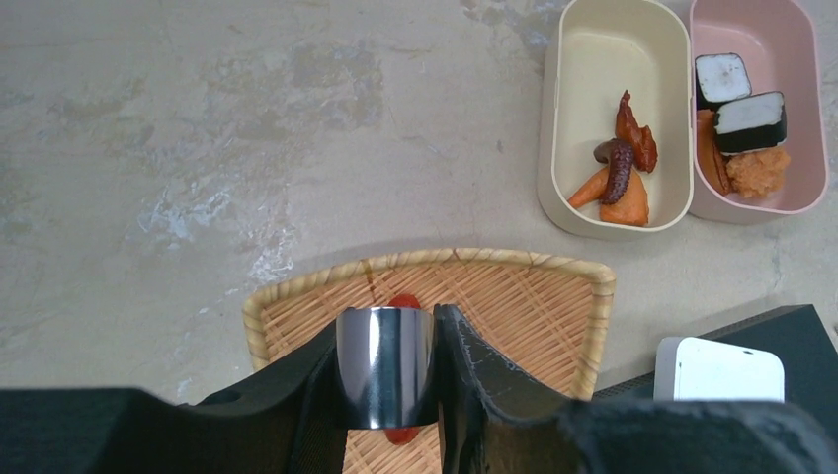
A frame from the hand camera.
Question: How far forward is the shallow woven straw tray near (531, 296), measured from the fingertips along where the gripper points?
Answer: around 76mm

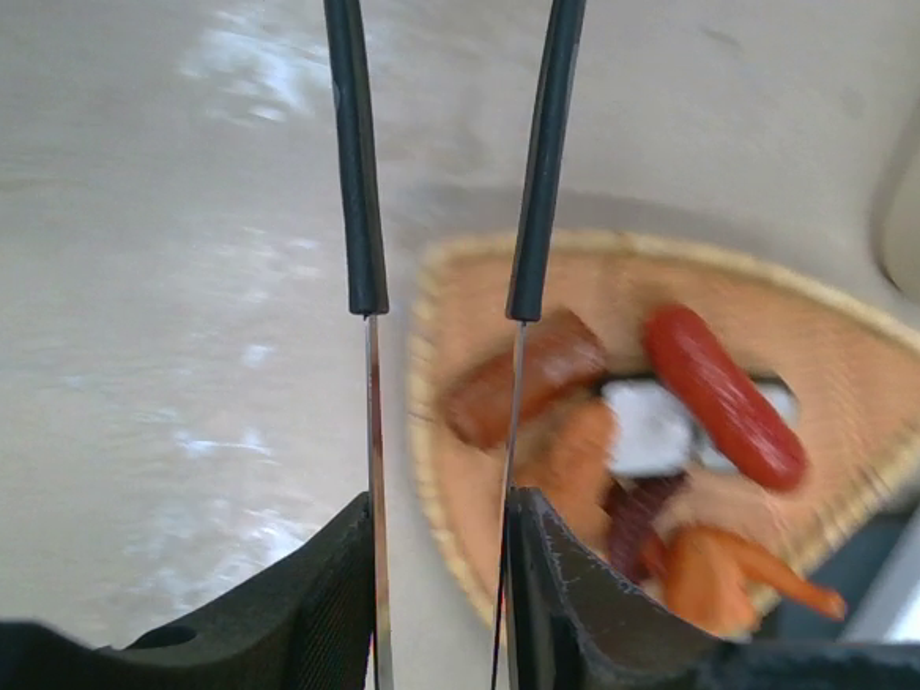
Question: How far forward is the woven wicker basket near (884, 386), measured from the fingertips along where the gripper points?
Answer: around 108mm

